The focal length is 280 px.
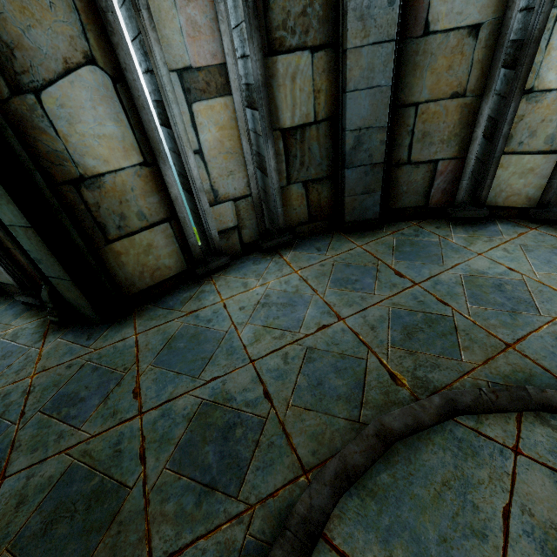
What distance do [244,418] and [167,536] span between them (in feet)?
2.44

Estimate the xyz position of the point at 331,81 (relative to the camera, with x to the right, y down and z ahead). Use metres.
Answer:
(0.55, -2.07, 2.93)

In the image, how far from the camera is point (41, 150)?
218 cm

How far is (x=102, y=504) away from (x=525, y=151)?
5079mm

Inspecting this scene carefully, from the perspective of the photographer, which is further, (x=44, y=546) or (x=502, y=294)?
(x=502, y=294)

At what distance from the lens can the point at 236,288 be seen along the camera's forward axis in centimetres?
327

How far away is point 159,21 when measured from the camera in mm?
2268

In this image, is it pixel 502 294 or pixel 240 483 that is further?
pixel 502 294

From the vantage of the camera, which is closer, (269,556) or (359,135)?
(269,556)

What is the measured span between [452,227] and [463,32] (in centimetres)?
204

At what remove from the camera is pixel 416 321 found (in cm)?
254

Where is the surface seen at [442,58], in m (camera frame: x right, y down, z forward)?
(1.68, -2.25, 2.85)

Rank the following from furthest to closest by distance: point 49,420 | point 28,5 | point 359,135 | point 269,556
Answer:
point 359,135, point 49,420, point 28,5, point 269,556

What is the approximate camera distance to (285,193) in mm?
3533

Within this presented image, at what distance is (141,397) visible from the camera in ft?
7.54

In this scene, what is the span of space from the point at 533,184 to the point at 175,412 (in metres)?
4.59

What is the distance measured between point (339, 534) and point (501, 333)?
1.97m

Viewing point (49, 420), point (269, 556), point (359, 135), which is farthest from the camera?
point (359, 135)

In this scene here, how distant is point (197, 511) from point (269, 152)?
10.6 feet

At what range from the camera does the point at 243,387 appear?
224 cm

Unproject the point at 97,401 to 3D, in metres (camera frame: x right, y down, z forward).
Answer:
(-1.50, 1.03, 2.32)

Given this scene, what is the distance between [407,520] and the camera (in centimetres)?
149

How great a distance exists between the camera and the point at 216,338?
2.70 metres
